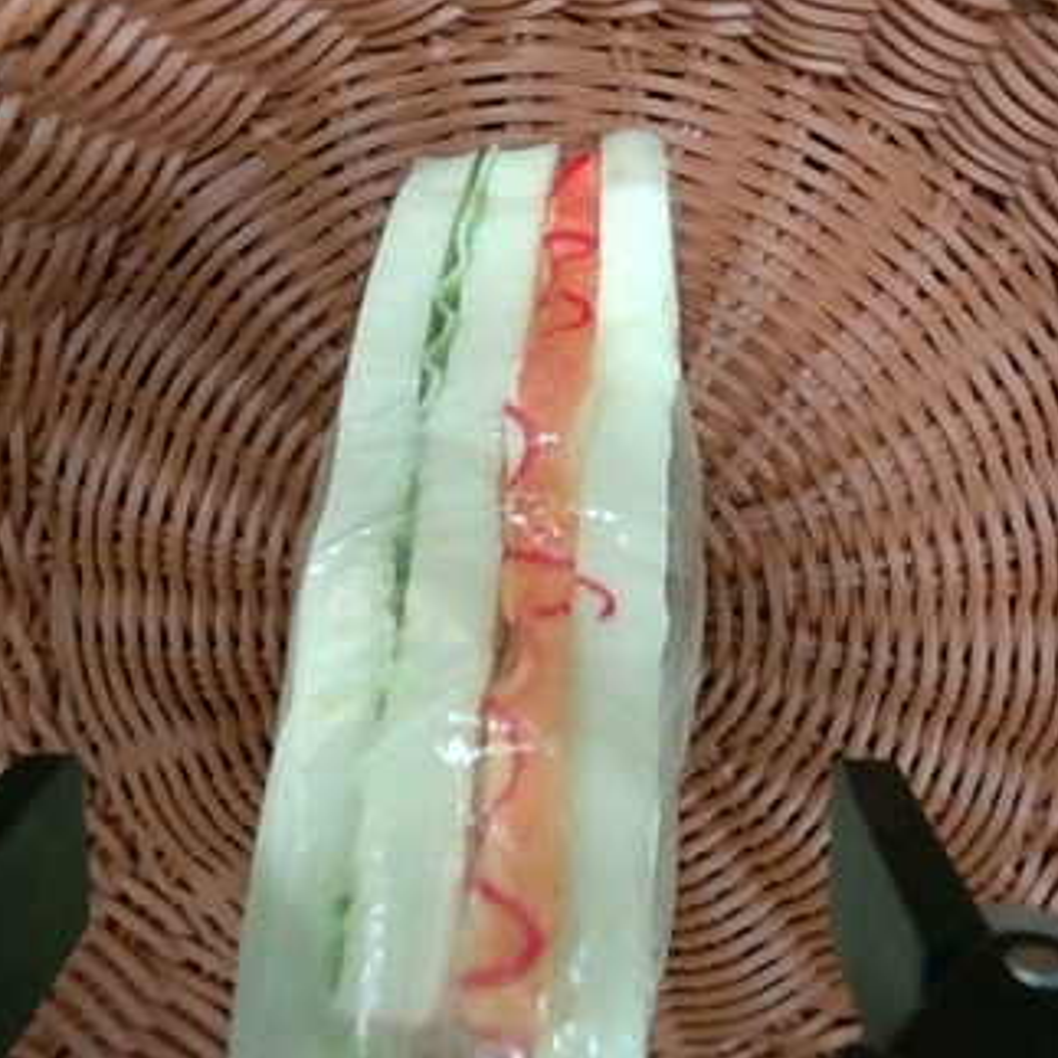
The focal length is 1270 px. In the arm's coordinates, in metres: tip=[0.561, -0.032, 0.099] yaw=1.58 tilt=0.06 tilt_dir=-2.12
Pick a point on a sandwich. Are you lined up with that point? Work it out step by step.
Sandwich: pixel (489, 682)
Where the gripper would land: (468, 777)
Offset right in the image ~ 0.004 m
Offset up in the image ~ 0.014 m
Image right, in the arm's axes = (cos(yaw), sin(yaw)) = (cos(1.58), sin(1.58)) = (-0.009, 1.000)
Image up, in the arm's axes = (-sin(yaw), cos(yaw)) = (-1.000, -0.009)
Move = offset right * image right + offset up * image up = 0.004 * (-0.009, 1.000) + 0.014 * (-1.000, -0.009) = (-0.014, 0.004) m
Target = tip + move = (0.561, -0.032) + (-0.014, 0.004) = (0.547, -0.028) m
Length of the move = sqrt((-0.014)**2 + 0.004**2) = 0.015 m
Lined up (within 0.02 m)? 0.015 < 0.02, so yes
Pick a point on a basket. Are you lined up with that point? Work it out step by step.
Basket: pixel (1046, 391)
Where the gripper would land: (468, 777)
Offset right in the image ~ 0.100 m
Offset up in the image ~ 0.037 m
Image right, in the arm's axes = (cos(yaw), sin(yaw)) = (cos(1.58), sin(1.58)) = (-0.009, 1.000)
Image up, in the arm's axes = (-sin(yaw), cos(yaw)) = (-1.000, -0.009)
Move = offset right * image right + offset up * image up = 0.100 * (-0.009, 1.000) + 0.037 * (-1.000, -0.009) = (-0.038, 0.100) m
Target = tip + move = (0.561, -0.032) + (-0.038, 0.100) = (0.523, 0.068) m
Length of the move = sqrt((-0.038)**2 + 0.100**2) = 0.107 m
Lined up (within 0.02 m)? 0.107 >= 0.02, so no
